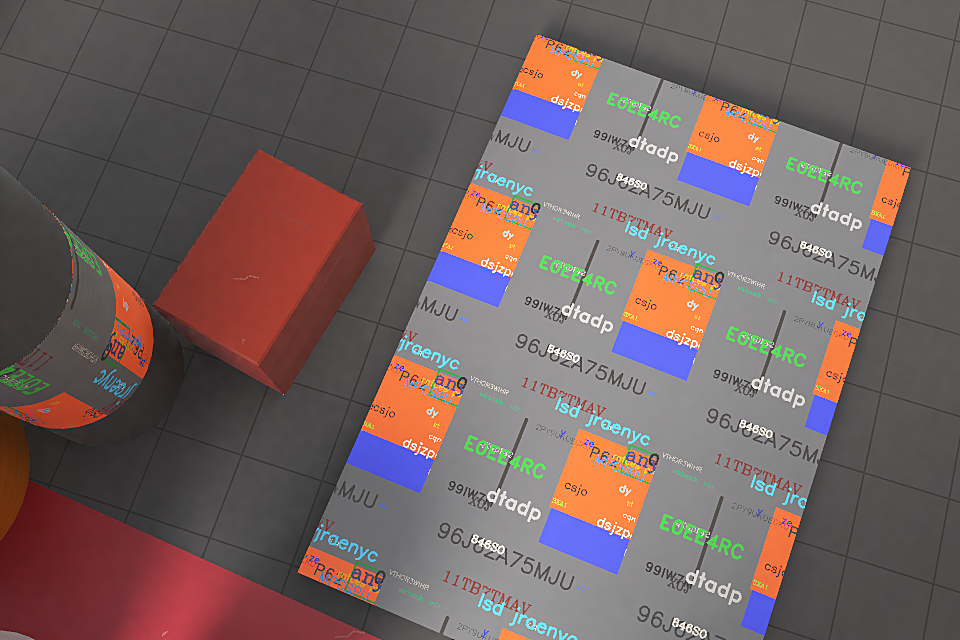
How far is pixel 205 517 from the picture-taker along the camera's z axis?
1.264 feet

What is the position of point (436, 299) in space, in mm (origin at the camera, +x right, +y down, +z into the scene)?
(-17, -8, 399)

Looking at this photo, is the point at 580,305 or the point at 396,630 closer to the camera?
the point at 396,630

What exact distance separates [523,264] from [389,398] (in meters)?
0.076

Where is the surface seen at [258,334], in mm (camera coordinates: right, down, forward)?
(-78, 5, 353)

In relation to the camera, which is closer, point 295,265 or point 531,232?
point 295,265

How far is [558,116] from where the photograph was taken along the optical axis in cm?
42.2

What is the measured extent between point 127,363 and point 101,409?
0.020m

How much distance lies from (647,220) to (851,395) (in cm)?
10.6

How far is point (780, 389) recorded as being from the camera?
38.9 cm

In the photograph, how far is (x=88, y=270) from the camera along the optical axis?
0.305m

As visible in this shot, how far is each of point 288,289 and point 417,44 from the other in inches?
5.70

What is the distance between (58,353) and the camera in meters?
0.297

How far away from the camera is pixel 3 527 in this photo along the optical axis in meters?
0.379

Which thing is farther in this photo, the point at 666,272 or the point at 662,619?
the point at 666,272

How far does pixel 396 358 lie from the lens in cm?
39.2

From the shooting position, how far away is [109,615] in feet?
1.230
